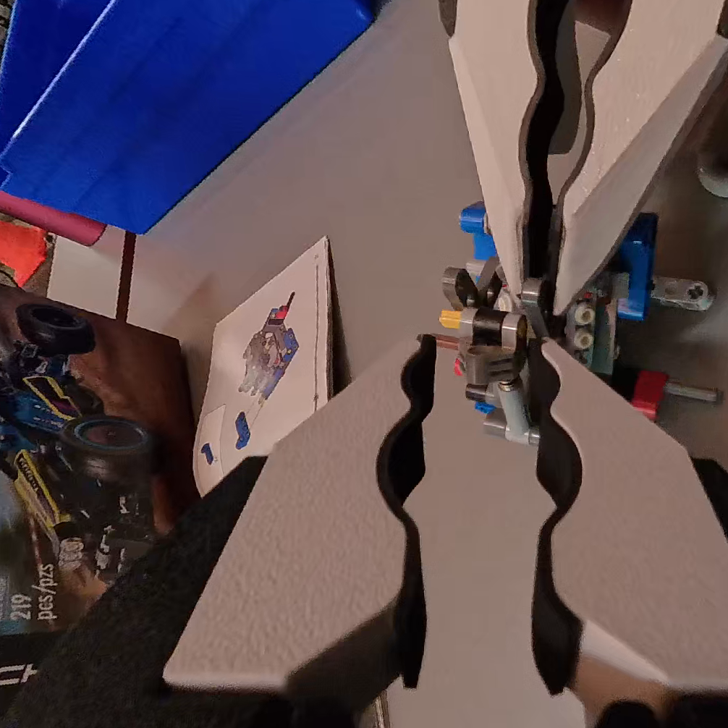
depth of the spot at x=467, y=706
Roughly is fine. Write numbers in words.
Eight inches.
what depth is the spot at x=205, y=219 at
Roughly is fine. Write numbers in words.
Eighteen inches.
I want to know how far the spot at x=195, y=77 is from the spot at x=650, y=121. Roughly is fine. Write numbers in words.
Thirteen inches.
